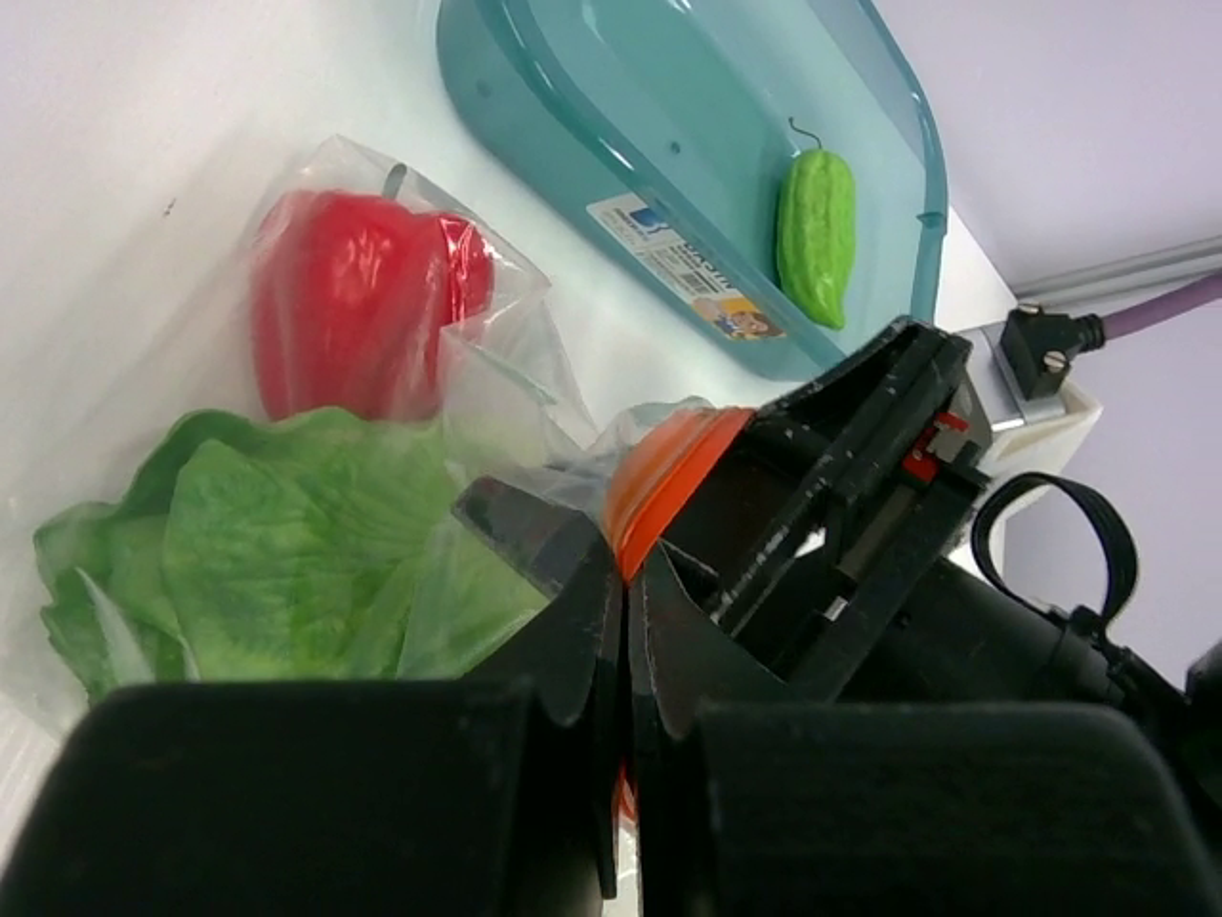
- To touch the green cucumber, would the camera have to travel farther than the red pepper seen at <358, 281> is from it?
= yes
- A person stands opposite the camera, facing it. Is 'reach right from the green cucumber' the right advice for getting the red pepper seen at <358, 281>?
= yes
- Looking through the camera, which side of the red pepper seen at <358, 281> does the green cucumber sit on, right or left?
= right
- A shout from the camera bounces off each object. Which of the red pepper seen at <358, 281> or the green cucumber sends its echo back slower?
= the green cucumber
